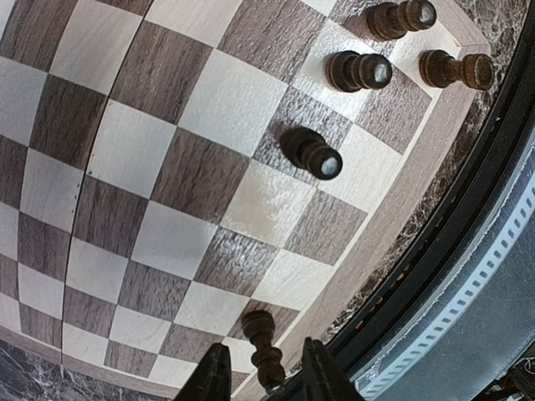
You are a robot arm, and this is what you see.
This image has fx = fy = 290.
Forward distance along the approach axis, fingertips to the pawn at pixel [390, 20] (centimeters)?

3.8 cm

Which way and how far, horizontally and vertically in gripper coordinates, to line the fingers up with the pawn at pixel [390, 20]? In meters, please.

0.044 m to the right, 0.113 m up

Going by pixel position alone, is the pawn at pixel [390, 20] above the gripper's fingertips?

yes

